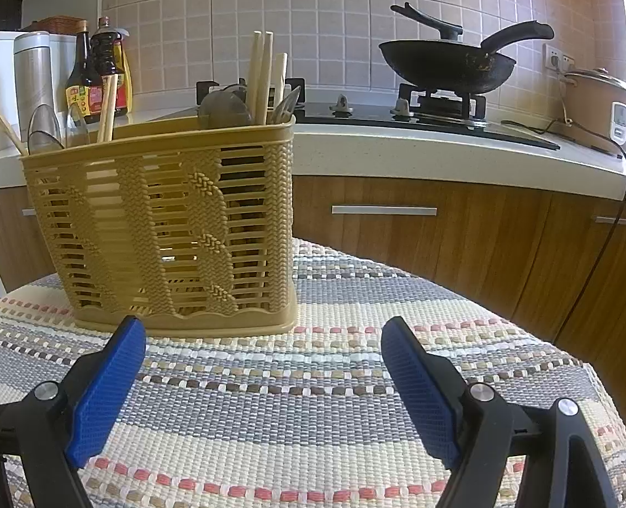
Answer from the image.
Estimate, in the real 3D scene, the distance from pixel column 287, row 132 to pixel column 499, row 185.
Approximately 0.380 meters
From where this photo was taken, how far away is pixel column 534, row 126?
Approximately 0.947 meters
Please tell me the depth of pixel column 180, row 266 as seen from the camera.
Approximately 0.204 meters
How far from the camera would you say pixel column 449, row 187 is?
Approximately 0.421 meters
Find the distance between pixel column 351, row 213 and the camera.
Approximately 0.433 meters
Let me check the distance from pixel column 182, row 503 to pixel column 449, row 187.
Approximately 0.437 meters
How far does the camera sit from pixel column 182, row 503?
Approximately 0.126 meters
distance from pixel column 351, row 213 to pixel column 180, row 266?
Approximately 0.272 meters
